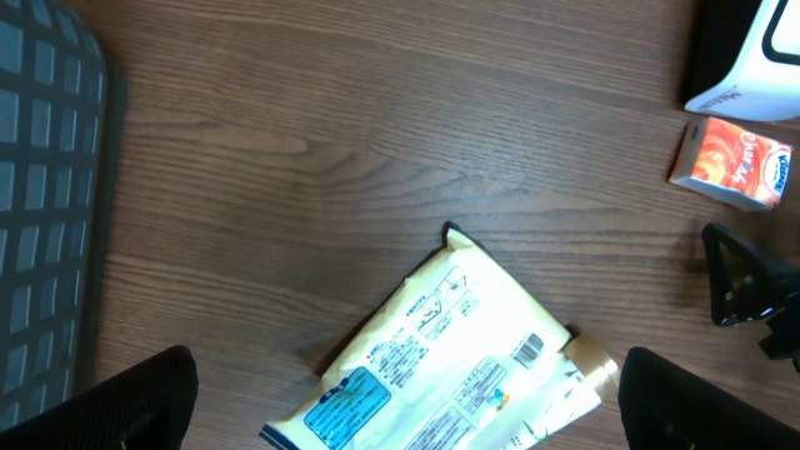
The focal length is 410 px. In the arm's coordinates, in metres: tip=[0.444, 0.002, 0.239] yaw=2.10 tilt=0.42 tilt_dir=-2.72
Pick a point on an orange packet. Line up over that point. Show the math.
Orange packet: pixel (731, 166)
Where the gripper would land: (386, 254)
Gap right in the picture ≈ 0.270 m
Gap up in the picture ≈ 0.073 m
Picture right, in the arm's axes = (cos(yaw), sin(yaw)) = (cos(2.10), sin(2.10)) = (-0.505, 0.863)
Picture up, in the arm's axes = (-sin(yaw), cos(yaw)) = (-0.863, -0.505)
Move = gap right * picture right + gap up * picture up = 0.270 * (-0.505, 0.863) + 0.073 * (-0.863, -0.505) = (-0.199, 0.196) m
Goal = tip + move = (0.444, 0.002) + (-0.199, 0.196) = (0.245, 0.198) m
Length of the move = sqrt((-0.199)^2 + 0.196^2) = 0.279 m
Lined up already (within 0.02 m)? 0.279 >= 0.02, so no
